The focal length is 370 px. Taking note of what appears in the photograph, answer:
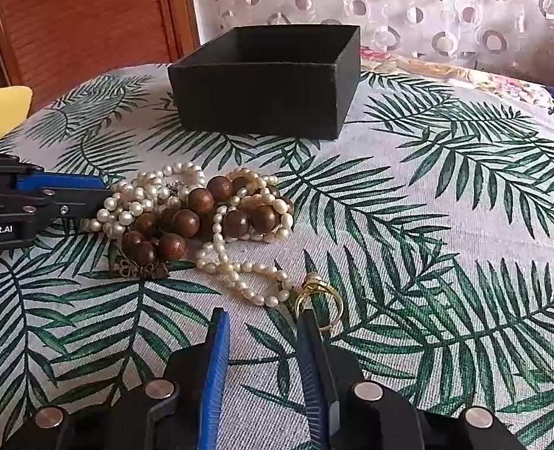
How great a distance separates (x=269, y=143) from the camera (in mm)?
258

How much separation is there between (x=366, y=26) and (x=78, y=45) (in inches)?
61.06

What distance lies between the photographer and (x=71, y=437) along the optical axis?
60 mm

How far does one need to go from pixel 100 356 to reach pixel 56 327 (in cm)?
3.4

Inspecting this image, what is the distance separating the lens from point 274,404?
0.122 m

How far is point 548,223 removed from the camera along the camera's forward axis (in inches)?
6.81

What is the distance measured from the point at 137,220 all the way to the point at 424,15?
80.53 inches

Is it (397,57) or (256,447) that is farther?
(397,57)

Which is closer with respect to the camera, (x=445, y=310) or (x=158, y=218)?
(x=445, y=310)

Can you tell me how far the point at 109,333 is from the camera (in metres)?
0.149

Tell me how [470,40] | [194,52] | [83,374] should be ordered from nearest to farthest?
[83,374] → [194,52] → [470,40]

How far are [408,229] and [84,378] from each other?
172 mm

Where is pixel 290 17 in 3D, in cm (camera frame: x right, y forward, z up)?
(9.0, 193.6, 124.5)

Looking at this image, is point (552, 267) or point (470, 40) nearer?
point (552, 267)

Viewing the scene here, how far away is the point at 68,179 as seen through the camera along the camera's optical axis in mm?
202

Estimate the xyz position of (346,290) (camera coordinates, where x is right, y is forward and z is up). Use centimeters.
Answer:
(3.1, 15.8, -2.9)

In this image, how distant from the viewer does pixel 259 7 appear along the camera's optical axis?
77.19 inches

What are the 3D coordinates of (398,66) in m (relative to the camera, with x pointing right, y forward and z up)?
(0.444, 1.191, 0.577)

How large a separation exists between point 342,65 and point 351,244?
5.21 inches

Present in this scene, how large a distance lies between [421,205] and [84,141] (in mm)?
293

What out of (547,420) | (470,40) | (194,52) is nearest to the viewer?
(547,420)

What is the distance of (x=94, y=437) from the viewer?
63 mm

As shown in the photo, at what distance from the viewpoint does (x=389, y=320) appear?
143 millimetres
